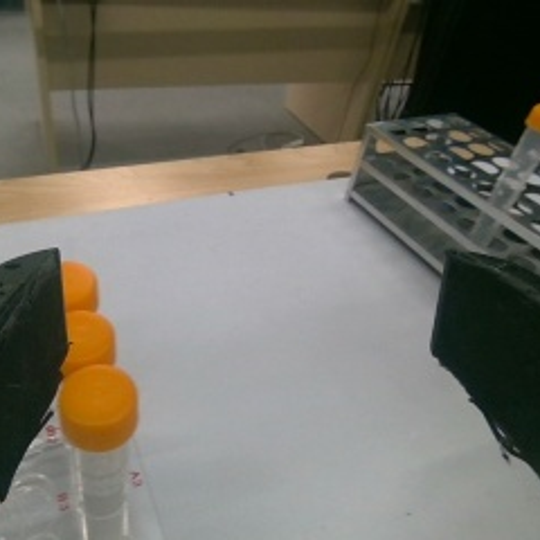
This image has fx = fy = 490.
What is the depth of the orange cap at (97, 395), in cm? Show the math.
True span ≈ 2.2 cm
Edges: (97, 365), (97, 451)
Span in the image = 451 - 365 = 86 px
Depth = focal length · true span / span in the image = 490 · 2.2 / 86 = 12.5 cm
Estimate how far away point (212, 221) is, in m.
0.401
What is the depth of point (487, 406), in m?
0.088
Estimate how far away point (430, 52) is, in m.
1.325
